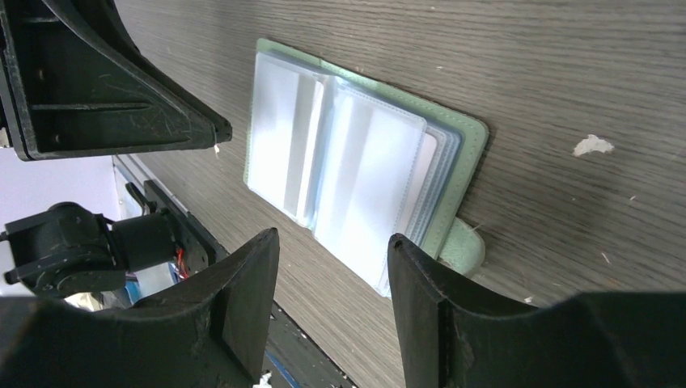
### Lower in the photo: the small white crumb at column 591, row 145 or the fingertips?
the fingertips

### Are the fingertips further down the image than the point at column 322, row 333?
no

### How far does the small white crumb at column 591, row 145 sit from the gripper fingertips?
99 millimetres

